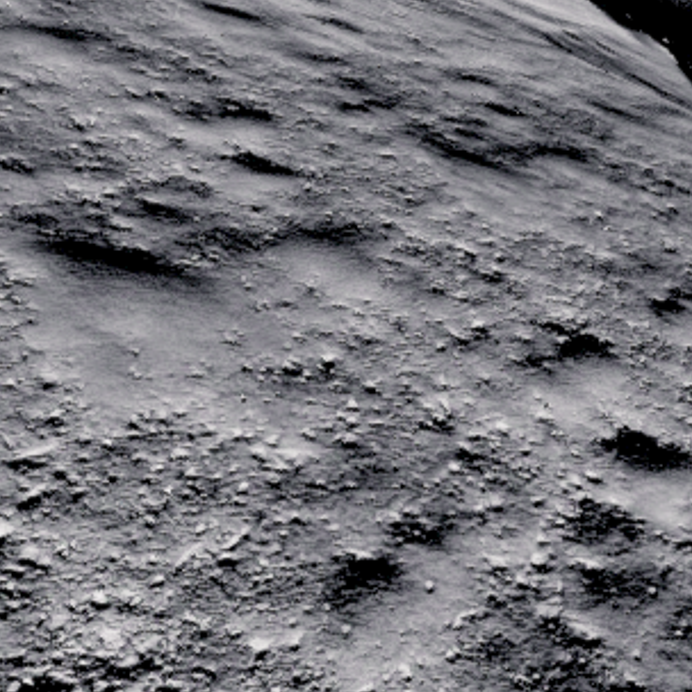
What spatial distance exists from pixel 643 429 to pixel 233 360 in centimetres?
288

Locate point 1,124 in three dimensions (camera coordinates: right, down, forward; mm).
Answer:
(-2745, -1844, 6230)

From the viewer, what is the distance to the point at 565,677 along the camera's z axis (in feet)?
11.8

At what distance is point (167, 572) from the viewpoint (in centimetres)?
364

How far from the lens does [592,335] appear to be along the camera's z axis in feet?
19.0

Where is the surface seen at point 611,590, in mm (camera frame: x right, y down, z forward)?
(1484, 1333, 3997)

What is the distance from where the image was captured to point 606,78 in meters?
11.6

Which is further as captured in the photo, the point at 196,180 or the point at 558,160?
the point at 558,160

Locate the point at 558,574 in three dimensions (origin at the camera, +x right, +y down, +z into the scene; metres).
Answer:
(1.19, 1.24, 4.01)

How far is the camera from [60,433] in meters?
4.10

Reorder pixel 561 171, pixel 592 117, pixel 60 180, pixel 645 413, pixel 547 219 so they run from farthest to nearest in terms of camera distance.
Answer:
pixel 592 117 → pixel 561 171 → pixel 547 219 → pixel 60 180 → pixel 645 413

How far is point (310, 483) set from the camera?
4.16 m

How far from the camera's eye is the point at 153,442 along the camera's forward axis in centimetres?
417

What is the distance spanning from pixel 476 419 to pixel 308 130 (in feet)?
13.1

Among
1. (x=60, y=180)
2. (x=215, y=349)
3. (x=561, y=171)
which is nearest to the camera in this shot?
(x=215, y=349)

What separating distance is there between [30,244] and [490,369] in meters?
3.24

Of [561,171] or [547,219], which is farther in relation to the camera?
[561,171]

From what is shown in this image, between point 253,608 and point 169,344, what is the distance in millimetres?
1809

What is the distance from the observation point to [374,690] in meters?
3.40

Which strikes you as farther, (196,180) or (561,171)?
(561,171)

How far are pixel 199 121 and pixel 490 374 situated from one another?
386cm

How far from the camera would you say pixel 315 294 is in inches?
213

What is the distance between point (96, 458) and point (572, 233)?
16.3 ft
